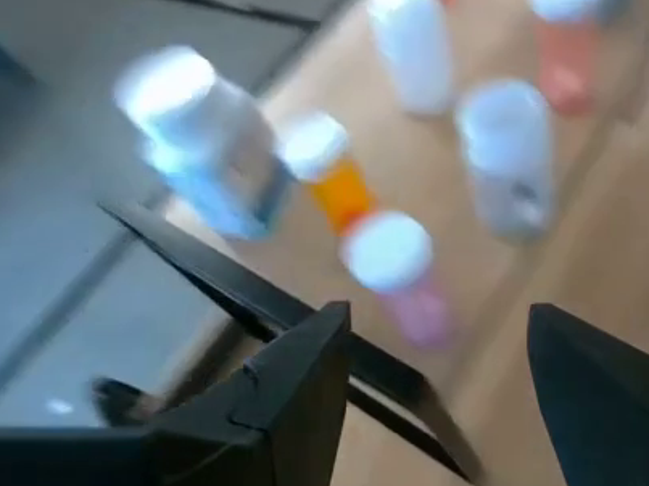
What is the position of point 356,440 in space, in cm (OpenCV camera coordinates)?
(2.3, 13.2, 35.1)

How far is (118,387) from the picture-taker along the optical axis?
42.3 cm

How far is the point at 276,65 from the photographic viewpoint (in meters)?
2.146

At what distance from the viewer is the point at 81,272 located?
75.50 inches

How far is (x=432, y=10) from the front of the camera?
0.236 meters

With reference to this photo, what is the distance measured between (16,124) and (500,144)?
2.901 metres

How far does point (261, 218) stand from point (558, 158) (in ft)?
0.474

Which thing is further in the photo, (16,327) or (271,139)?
(16,327)

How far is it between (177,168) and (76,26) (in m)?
3.239

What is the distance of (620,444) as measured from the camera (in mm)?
67

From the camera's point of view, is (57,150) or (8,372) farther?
(57,150)

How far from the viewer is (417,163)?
261mm

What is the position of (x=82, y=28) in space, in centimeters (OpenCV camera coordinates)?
(-126.3, -114.3, 295.4)

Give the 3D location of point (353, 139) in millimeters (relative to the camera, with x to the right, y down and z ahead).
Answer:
(17, -57, 288)

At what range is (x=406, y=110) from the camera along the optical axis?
10.98 inches

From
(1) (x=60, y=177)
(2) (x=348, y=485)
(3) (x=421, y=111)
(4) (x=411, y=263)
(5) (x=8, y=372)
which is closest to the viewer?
(4) (x=411, y=263)

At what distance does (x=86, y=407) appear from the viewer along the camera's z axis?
159.9 cm

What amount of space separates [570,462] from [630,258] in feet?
1.027

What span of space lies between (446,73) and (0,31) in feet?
12.211

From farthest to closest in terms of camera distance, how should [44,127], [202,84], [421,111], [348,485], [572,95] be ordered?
[44,127] → [348,485] → [421,111] → [572,95] → [202,84]

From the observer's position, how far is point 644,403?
0.062 metres

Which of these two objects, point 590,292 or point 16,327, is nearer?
point 590,292

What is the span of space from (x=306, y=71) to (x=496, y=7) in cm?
12.5
